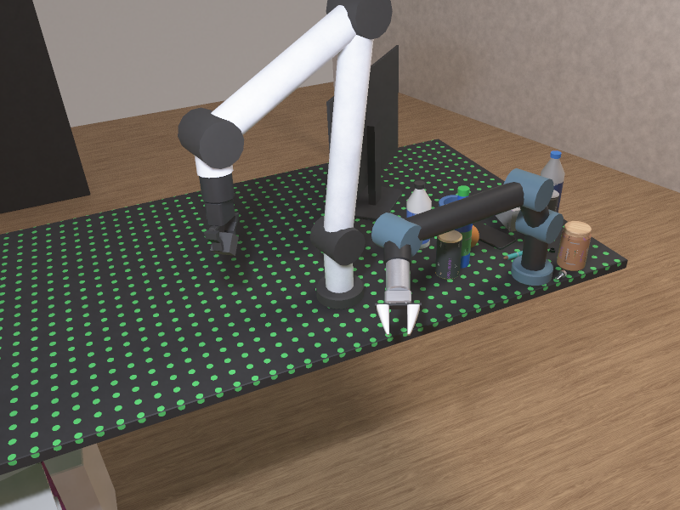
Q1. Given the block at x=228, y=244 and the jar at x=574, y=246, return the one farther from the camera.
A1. The jar.

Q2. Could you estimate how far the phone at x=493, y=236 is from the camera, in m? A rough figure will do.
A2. 1.8 m.

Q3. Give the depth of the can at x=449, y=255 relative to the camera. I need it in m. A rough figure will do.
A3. 1.6 m.

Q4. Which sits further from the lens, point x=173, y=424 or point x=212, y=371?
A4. Point x=173, y=424.

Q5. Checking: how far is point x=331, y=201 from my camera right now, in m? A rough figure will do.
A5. 1.4 m.

